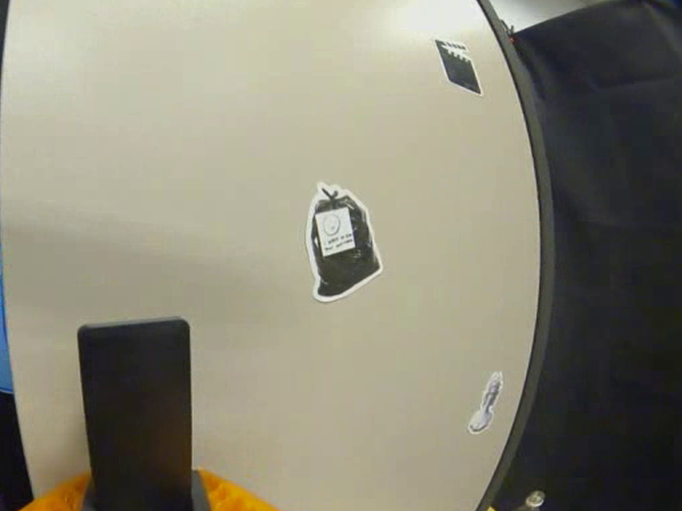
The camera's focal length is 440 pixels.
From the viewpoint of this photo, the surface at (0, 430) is 47.9 centimeters away.
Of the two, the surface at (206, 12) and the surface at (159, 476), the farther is the surface at (206, 12).
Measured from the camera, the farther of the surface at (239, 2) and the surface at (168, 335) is the surface at (239, 2).
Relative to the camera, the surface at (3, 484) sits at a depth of 46.7 centimeters.
